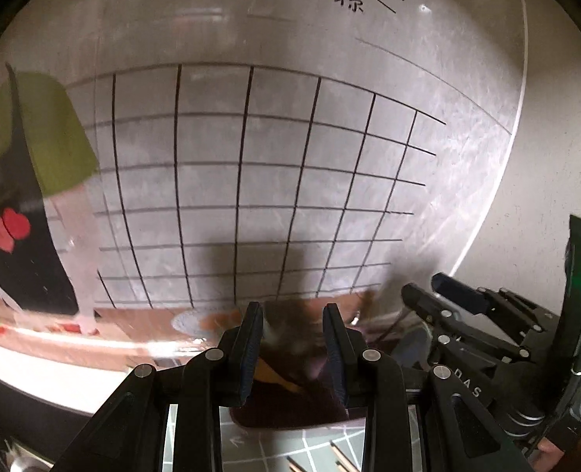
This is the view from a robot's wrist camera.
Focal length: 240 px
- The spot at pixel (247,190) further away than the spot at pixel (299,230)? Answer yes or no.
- No.
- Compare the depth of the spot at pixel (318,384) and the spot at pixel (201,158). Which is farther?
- The spot at pixel (318,384).
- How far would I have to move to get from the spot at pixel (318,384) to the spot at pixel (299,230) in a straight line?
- 14.5 centimeters.
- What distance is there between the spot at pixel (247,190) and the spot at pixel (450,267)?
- 30.2 centimeters.
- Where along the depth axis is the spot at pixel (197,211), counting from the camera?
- 15.0 centimeters.
